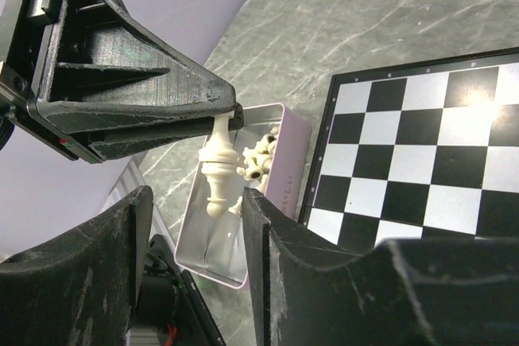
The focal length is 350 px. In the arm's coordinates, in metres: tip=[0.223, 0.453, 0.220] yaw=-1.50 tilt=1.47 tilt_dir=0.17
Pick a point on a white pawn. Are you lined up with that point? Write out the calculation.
White pawn: at (218, 156)
Where the gripper would land if lowered straight down: (207, 202)
Gap right in the picture ≈ 0.014 m
Gap up in the picture ≈ 0.014 m
Picture right, in the arm's axes = (cos(yaw), sin(yaw)) = (cos(-1.50), sin(-1.50)) = (0.071, -0.997)
Picture up, in the arm's axes = (-sin(yaw), cos(yaw)) = (0.997, 0.071)
Move = gap right × picture right + gap up × picture up = 0.014 × (0.071, -0.997) + 0.014 × (0.997, 0.071) = (0.015, -0.013) m
Target = tip + move = (0.223, 0.453) + (0.015, -0.013) = (0.238, 0.440) m
Length of the move = √(0.015² + (-0.013)²) = 0.01985 m
Lined up (within 0.02 m)? 0.01985 < 0.02, so yes
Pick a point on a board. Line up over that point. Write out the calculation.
Board: at (424, 172)
Where the gripper would land if lowered straight down: (207, 202)
Gap right in the picture ≈ 0.053 m
Gap up in the picture ≈ 0.065 m
Picture right, in the arm's axes = (cos(yaw), sin(yaw)) = (cos(-1.50), sin(-1.50)) = (0.071, -0.997)
Picture up, in the arm's axes = (-sin(yaw), cos(yaw)) = (0.997, 0.071)
Move = gap right × picture right + gap up × picture up = 0.053 × (0.071, -0.997) + 0.065 × (0.997, 0.071) = (0.069, -0.048) m
Target = tip + move = (0.223, 0.453) + (0.069, -0.048) = (0.292, 0.405) m
Length of the move = √(0.069² + (-0.048)²) = 0.084 m
Lined up already (within 0.02 m)? 0.084 ≥ 0.02, so no
